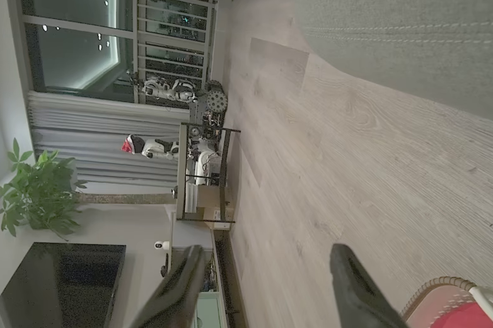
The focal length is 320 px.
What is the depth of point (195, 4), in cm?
341.6
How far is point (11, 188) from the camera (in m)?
3.283
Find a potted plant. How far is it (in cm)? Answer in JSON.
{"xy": [39, 195], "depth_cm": 330.9}
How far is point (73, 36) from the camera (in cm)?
337.3
